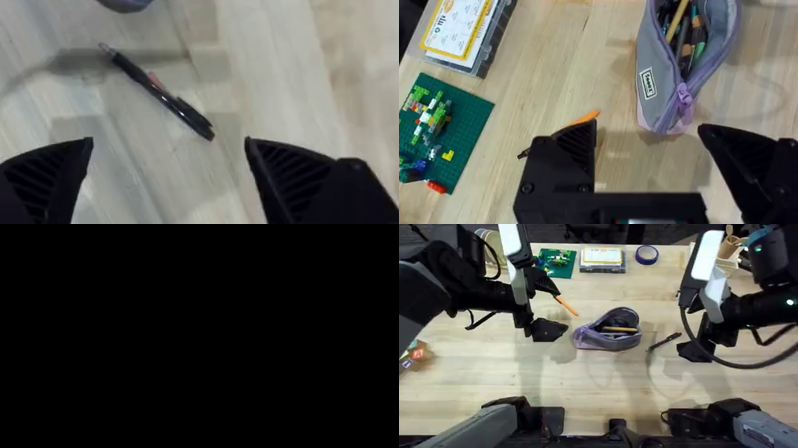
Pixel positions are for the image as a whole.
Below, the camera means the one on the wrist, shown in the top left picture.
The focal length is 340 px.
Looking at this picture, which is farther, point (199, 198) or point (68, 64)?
point (199, 198)

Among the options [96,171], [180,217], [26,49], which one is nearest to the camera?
[26,49]

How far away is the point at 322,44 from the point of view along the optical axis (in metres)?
0.37

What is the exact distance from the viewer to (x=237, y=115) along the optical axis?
1.180 ft

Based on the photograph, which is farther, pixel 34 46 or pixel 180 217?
pixel 180 217

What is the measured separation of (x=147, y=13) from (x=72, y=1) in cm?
6.7

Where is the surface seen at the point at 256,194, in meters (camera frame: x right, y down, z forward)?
(0.063, 0.092, 0.388)

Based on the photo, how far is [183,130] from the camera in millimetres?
347

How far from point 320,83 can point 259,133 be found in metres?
0.08

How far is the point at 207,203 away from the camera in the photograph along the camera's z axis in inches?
14.73

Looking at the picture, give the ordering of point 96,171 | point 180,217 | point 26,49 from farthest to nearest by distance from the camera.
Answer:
point 180,217 → point 96,171 → point 26,49

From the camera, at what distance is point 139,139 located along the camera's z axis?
1.104 feet

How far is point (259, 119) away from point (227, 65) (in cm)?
6.9

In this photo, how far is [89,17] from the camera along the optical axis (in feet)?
0.98

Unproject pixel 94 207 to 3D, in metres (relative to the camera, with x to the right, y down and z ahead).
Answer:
(-0.108, 0.099, 0.340)

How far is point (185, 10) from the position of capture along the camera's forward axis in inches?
12.63

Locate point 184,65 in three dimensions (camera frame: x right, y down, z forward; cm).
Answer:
(-1.5, -4.5, 33.2)

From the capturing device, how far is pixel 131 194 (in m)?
0.35

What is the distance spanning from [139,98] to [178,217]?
13.9 cm

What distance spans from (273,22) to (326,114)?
0.397 feet

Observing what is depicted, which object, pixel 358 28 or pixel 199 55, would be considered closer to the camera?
pixel 199 55

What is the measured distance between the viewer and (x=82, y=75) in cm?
30.7

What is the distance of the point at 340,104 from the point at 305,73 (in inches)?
2.28
